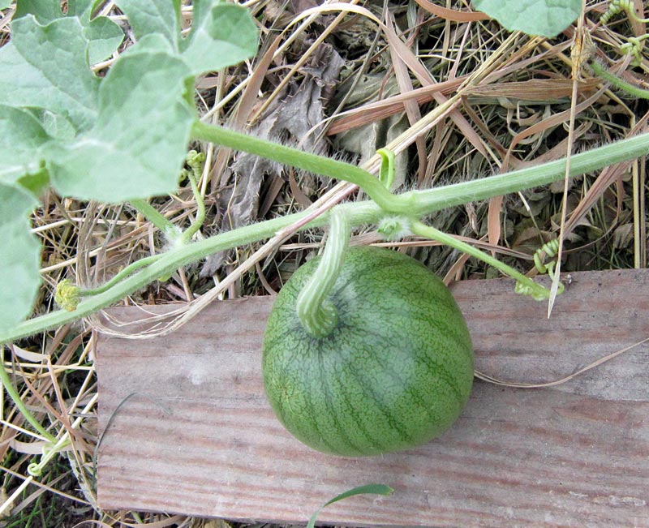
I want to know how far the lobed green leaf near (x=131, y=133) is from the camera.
Roughly 34.0 centimeters from the viewpoint.
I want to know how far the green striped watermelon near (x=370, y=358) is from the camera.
Roughly 45.3 centimeters from the viewpoint.
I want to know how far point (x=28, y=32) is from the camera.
Roughly 40.6 centimeters from the viewpoint.
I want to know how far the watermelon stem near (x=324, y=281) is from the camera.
Roughly 41.8 centimeters from the viewpoint.
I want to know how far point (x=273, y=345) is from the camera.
Roughly 47.8 centimeters from the viewpoint.
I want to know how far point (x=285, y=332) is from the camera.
Roughly 47.4 centimeters from the viewpoint.
